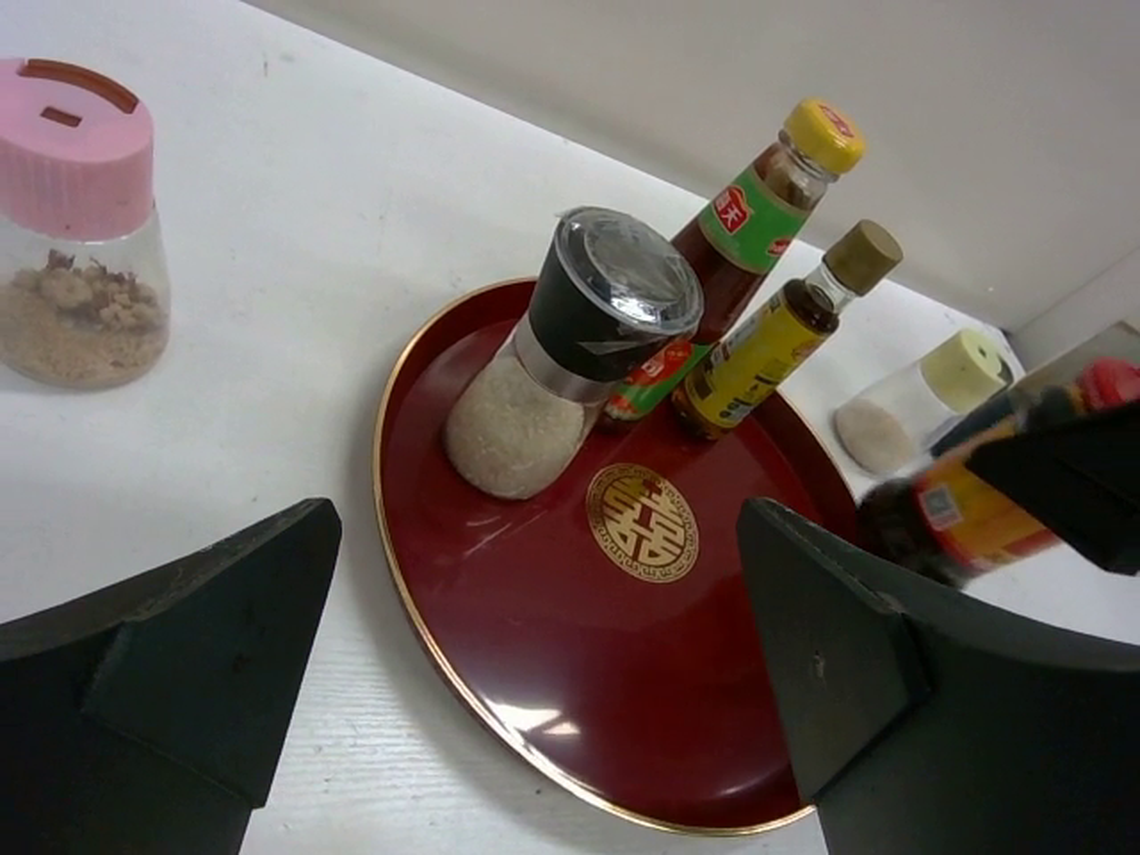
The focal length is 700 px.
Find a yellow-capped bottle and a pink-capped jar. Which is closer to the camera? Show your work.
Yellow-capped bottle: at (754, 360), depth ≈ 38.0 cm
Pink-capped jar: at (84, 285), depth ≈ 23.7 cm
Comparison: 23.7 < 38.0
Closer: pink-capped jar
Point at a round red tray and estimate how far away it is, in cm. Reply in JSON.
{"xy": [579, 613], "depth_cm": 32.0}
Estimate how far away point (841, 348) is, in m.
0.589
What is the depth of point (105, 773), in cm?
7.4
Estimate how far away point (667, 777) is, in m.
0.294
